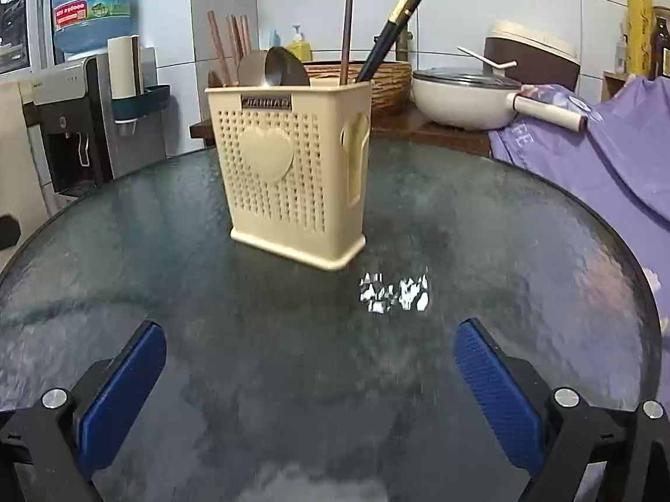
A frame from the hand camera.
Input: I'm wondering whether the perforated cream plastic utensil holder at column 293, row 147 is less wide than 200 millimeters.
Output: Yes.
